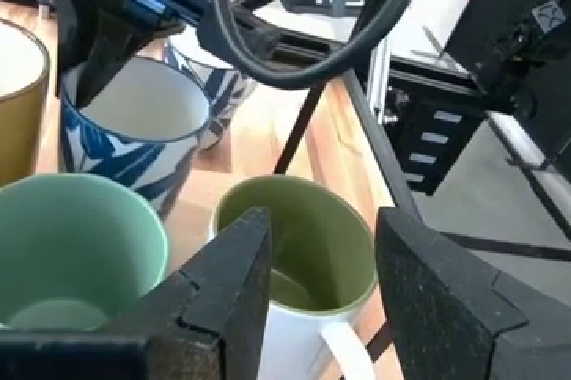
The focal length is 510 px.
Aligning with the teal-green mug located at (57,242). Lateral correction? Vertical correction? Spell it out. Answer: Left thirteen centimetres, down eight centimetres
Please find the distance between the blue-flowered mug located at (145,91) and the gripper's fingertips. Spell it out. Answer: Twenty-three centimetres
How far away does the teal-green mug located at (57,242) sit from the point where this was shot? Spell it out. Answer: Twenty-six centimetres
